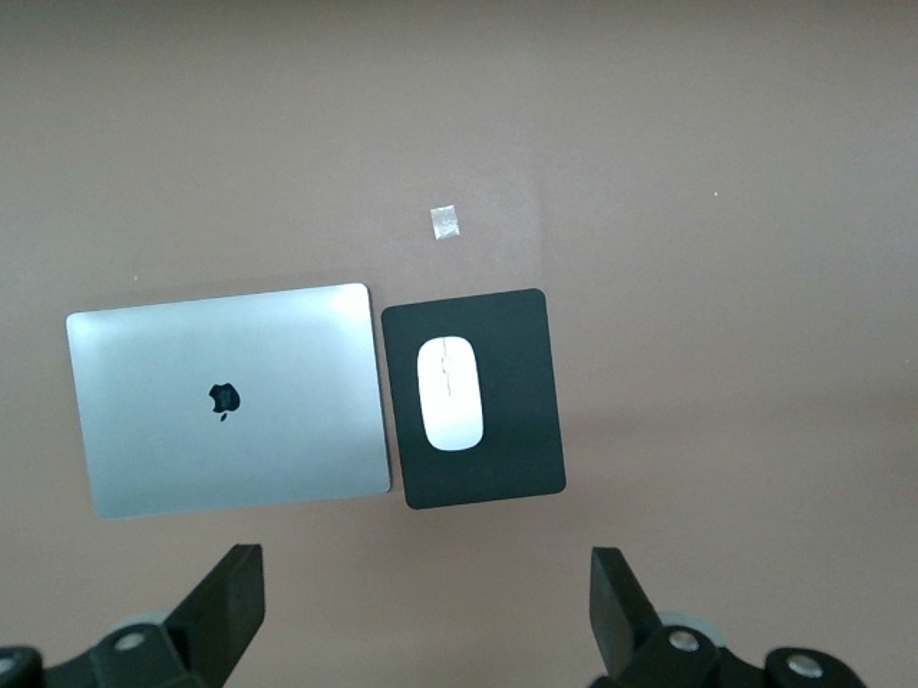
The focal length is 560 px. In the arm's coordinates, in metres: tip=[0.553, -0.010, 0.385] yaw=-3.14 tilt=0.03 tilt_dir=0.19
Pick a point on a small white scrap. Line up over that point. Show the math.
Small white scrap: pixel (445, 218)
Where the gripper would land: (465, 376)
Gap right in the image ≈ -0.017 m
Gap up in the image ≈ 0.154 m
Image right, in the arm's axes = (cos(yaw), sin(yaw)) = (cos(-3.14), sin(-3.14)) = (-1.000, -0.002)
Image up, in the arm's axes = (-sin(yaw), cos(yaw)) = (0.002, -1.000)
Move = gap right × image right + gap up × image up = -0.017 × (-1.000, -0.002) + 0.154 × (0.002, -1.000) = (0.017, -0.154) m
Target = tip + move = (0.553, -0.010) + (0.017, -0.154) = (0.570, -0.164) m
Length of the move = √(0.017² + (-0.154)²) = 0.155 m
Lined up to begin with (within 0.02 m)? 0.155 ≥ 0.02, so no
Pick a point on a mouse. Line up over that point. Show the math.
Mouse: pixel (448, 369)
Where the gripper would land: (465, 376)
Gap right in the image ≈ -0.017 m
Gap up in the image ≈ 0.008 m
Image right, in the arm's axes = (cos(yaw), sin(yaw)) = (cos(-3.14), sin(-3.14)) = (-1.000, -0.002)
Image up, in the arm's axes = (-sin(yaw), cos(yaw)) = (0.002, -1.000)
Move = gap right × image right + gap up × image up = -0.017 × (-1.000, -0.002) + 0.008 × (0.002, -1.000) = (0.017, -0.008) m
Target = tip + move = (0.553, -0.010) + (0.017, -0.008) = (0.570, -0.018) m
Length of the move = √(0.017² + (-0.008)²) = 0.019 m
Lined up to begin with (within 0.02 m)? 0.019 < 0.02, so yes
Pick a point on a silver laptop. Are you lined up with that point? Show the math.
Silver laptop: pixel (227, 402)
Where the gripper would land: (465, 376)
Gap right in the image ≈ -0.235 m
Gap up in the image ≈ -0.020 m
Image right, in the arm's axes = (cos(yaw), sin(yaw)) = (cos(-3.14), sin(-3.14)) = (-1.000, -0.002)
Image up, in the arm's axes = (-sin(yaw), cos(yaw)) = (0.002, -1.000)
Move = gap right × image right + gap up × image up = -0.235 × (-1.000, -0.002) + (-0.020) × (0.002, -1.000) = (0.235, 0.020) m
Target = tip + move = (0.553, -0.010) + (0.235, 0.020) = (0.788, 0.010) m
Length of the move = √(0.235² + 0.020²) = 0.236 m
Lined up (within 0.02 m)? 0.236 ≥ 0.02, so no
